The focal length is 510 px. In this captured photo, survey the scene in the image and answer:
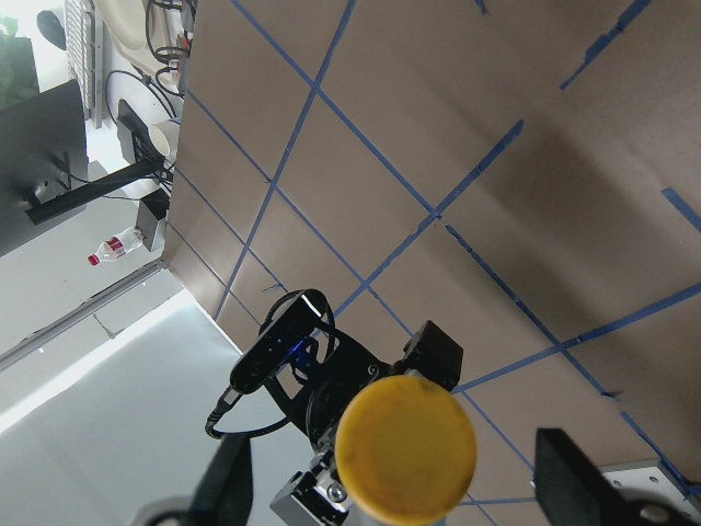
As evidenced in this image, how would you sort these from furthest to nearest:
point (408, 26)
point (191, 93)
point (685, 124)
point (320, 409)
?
point (191, 93) > point (408, 26) > point (685, 124) > point (320, 409)

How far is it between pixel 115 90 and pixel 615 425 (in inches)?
50.06

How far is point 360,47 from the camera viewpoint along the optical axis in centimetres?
61.2

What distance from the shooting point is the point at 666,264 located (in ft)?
1.688

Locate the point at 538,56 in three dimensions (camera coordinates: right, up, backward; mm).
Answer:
(176, 196, -484)

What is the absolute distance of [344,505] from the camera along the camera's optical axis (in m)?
0.251

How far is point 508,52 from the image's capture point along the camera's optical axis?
0.499 m

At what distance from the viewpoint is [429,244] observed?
0.724m

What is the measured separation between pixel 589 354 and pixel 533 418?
0.188 m

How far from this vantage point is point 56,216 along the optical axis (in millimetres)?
1236

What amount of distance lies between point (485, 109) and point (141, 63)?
811 millimetres

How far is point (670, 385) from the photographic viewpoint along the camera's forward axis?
0.589 metres

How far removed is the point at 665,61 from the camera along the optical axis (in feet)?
1.374

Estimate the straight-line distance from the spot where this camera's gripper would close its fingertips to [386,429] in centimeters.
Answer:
2.1

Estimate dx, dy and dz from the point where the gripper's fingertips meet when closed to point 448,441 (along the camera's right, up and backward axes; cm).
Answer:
(2.2, -0.5, -2.1)

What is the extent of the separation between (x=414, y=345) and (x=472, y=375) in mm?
583

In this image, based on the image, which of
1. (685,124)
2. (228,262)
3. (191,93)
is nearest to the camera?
(685,124)

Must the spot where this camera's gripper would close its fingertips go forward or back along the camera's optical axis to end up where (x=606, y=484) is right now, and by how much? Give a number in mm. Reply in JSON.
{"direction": "back", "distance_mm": 46}

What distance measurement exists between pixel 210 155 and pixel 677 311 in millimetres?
803

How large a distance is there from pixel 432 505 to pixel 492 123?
0.466 metres

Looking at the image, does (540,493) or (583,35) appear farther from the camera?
(583,35)

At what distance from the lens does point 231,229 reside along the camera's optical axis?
1.096 meters

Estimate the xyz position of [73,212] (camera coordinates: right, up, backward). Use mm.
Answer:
(-710, 130, -1295)

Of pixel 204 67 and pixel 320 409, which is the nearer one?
pixel 320 409

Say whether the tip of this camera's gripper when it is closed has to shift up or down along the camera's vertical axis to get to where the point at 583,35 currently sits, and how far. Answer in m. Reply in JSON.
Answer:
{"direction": "up", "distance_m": 0.259}

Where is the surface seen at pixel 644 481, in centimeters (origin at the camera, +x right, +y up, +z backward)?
(39.8, -29.8, -69.1)

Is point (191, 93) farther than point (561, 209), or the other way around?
point (191, 93)
